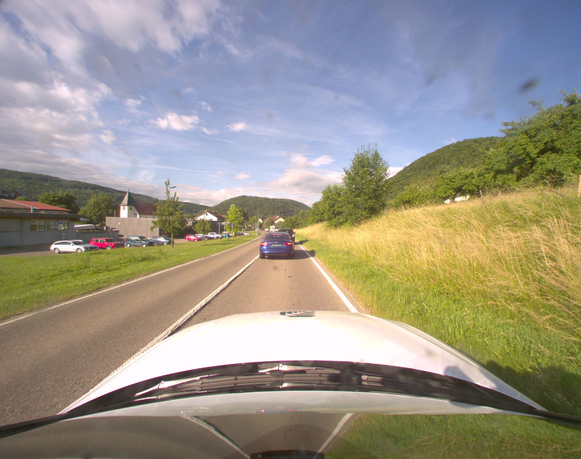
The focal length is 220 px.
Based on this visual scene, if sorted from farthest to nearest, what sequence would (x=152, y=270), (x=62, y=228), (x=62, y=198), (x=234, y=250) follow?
(x=62, y=198), (x=62, y=228), (x=234, y=250), (x=152, y=270)

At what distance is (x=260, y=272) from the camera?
7.63m

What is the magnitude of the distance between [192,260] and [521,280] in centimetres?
1172

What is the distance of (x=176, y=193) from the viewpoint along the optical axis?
23.1 metres

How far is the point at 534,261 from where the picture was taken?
3646mm

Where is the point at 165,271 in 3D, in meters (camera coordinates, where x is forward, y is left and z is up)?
(8.09, 4.82, -1.58)

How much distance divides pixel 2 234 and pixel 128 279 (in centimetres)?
4081

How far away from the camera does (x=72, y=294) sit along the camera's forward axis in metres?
5.24

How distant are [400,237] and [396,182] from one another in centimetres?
1378

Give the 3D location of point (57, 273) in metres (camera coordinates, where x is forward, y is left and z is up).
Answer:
(9.71, 10.60, -2.02)

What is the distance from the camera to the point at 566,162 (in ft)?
45.0

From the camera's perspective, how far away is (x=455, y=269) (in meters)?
4.99

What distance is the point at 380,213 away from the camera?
20359 millimetres

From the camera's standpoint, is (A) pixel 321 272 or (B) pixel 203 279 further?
(A) pixel 321 272

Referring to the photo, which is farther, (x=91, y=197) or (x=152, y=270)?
(x=91, y=197)

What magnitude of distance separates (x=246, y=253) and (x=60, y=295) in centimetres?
900

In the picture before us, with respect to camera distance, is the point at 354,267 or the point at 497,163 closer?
the point at 354,267

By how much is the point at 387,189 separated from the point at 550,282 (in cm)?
1888

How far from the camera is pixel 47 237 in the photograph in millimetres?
34124

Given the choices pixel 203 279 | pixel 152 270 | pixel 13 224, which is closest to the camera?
pixel 203 279

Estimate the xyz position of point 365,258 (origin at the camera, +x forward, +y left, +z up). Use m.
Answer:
(9.08, -2.96, -1.26)

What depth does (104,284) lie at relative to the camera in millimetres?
6135

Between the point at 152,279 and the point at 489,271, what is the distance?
28.1ft
